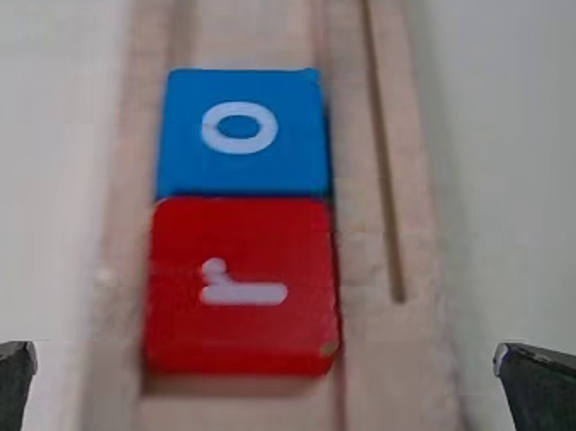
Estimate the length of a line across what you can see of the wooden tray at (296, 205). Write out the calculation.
True size ≈ 6.1 cm
Endpoints: (106, 205), (434, 205)
Size in the image = 434 - 106 = 328 px
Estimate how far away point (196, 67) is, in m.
0.14
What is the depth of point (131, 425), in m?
0.10
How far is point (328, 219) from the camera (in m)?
0.12
